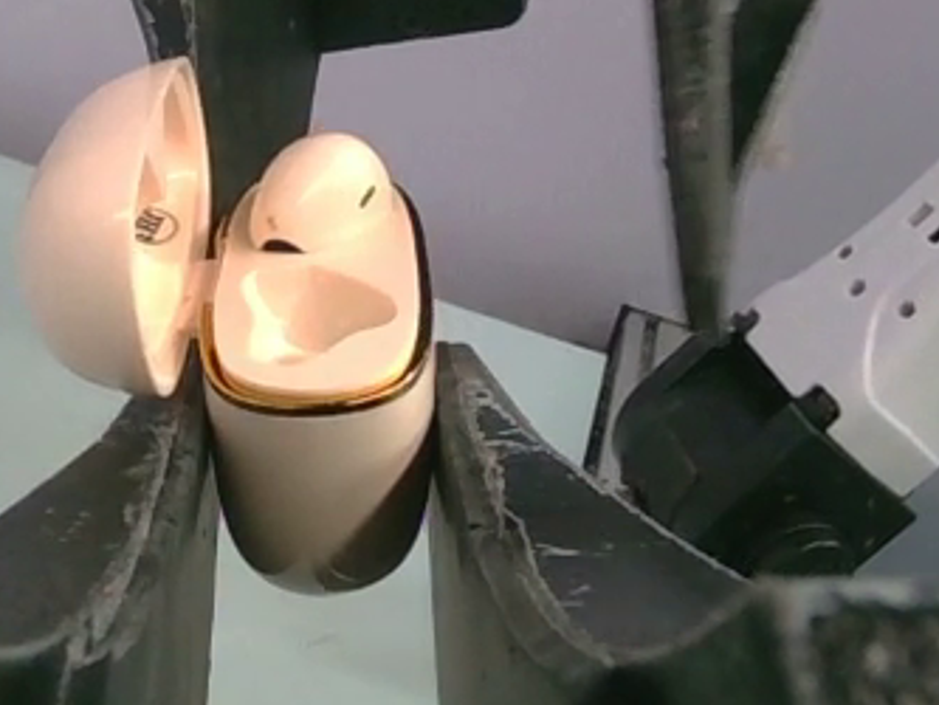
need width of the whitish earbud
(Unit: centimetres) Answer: 1.5
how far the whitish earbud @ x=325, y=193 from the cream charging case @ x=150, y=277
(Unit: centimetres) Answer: 2.3
